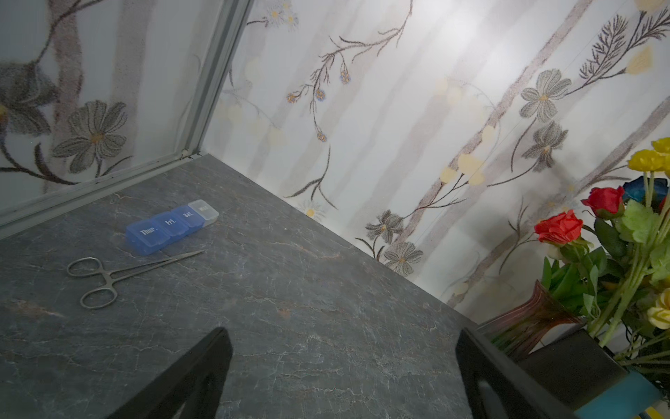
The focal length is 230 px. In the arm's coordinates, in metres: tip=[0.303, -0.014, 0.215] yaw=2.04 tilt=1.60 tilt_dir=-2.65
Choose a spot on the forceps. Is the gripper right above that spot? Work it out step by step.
Forceps: pixel (126, 274)
Going straight down, the gripper lands: below the picture
Error right in the picture ≈ -0.145 m
Error up in the picture ≈ 0.136 m
Picture right, in the arm's axes = (cos(yaw), sin(yaw)) = (cos(2.04), sin(2.04)) = (-0.452, 0.892)
Picture up, in the arm's axes = (-sin(yaw), cos(yaw)) = (-0.892, -0.452)
Move = error right × picture right + error up × picture up = -0.145 × (-0.452, 0.892) + 0.136 × (-0.892, -0.452) = (-0.056, -0.191) m
Target = tip + move = (0.303, -0.014) + (-0.056, -0.191) = (0.247, -0.205) m
Distance to move = √((-0.056)² + (-0.191)²) = 0.199 m
Lined up (within 0.02 m)? 0.199 ≥ 0.02, so no
